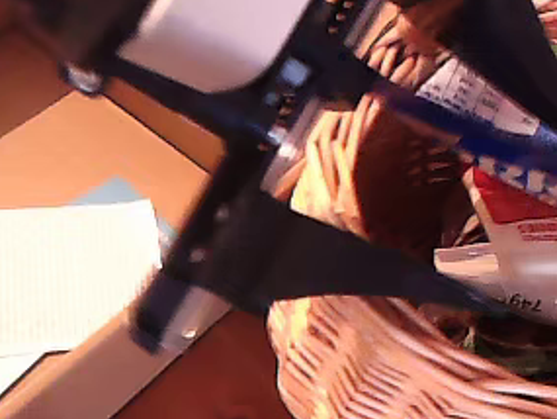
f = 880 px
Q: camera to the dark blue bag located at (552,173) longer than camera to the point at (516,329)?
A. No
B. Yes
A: A
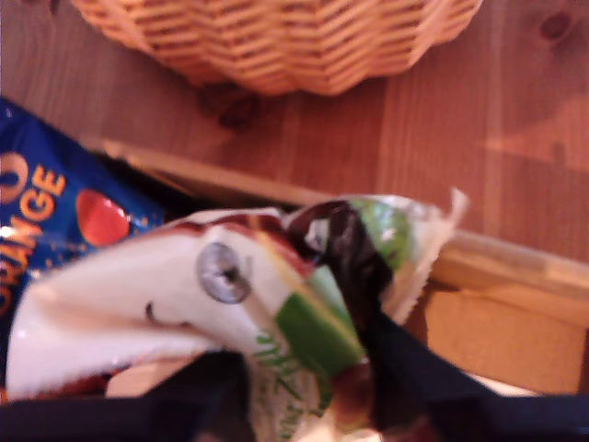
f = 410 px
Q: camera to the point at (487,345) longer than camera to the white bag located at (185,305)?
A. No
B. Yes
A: B
